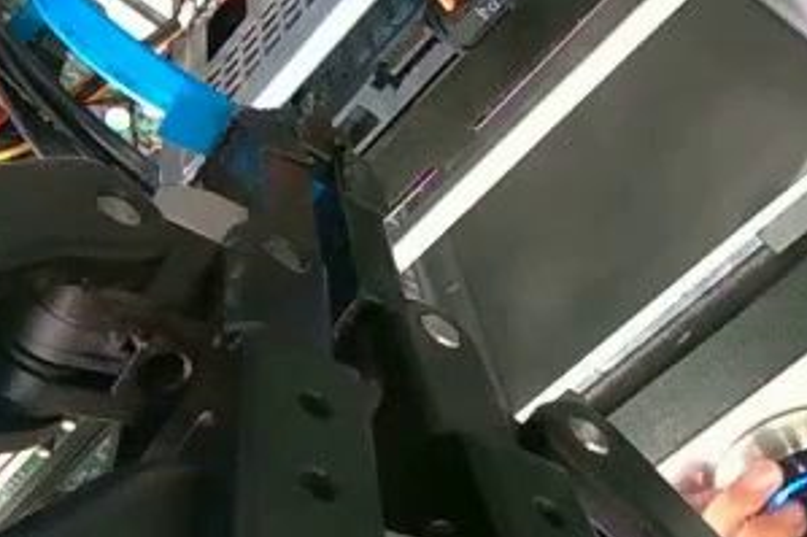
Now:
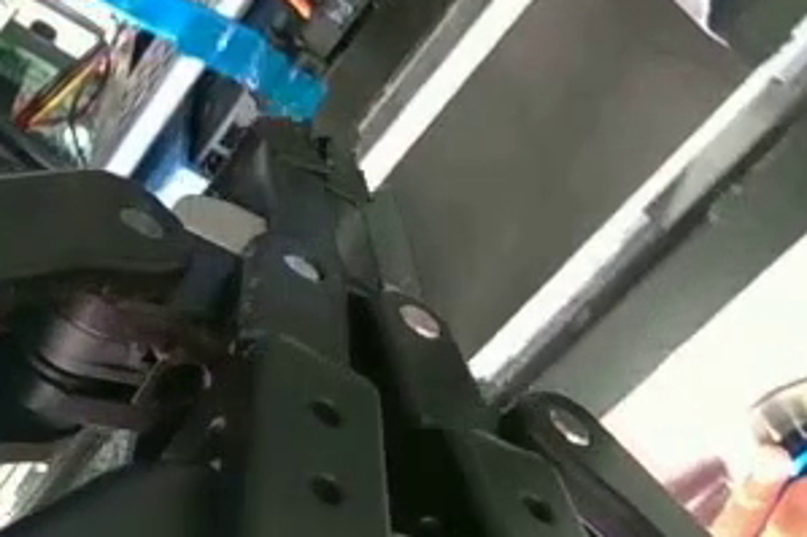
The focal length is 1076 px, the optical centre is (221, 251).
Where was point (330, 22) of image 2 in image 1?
[475, 19]
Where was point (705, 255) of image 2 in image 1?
out of view
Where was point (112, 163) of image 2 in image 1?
hidden
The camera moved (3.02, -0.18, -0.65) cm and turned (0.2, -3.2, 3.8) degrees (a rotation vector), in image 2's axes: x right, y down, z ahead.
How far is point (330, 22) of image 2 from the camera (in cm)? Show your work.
Match in image 1: (475, 19)
Lens distortion: small
Without the rotation = (475, 19) rotated by (-0.2, 3.2, -3.8) degrees = (523, 1)
Disparity in x = 523 - 330 = 193 px
Pixels from centre = 523 - 221 = 302 px
Depth = (focal length · move right - pixels from centre · move ahead) / disparity = (1076 · 3.02 - 302 · (-0.65)) / 193 = (3249.52 - (-196.3)) / 193 = 3445.82 / 193 = 17.9 cm
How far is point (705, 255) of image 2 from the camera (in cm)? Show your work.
Match in image 1: out of view, so can't triangulate
Depth ≈ 18.8 cm
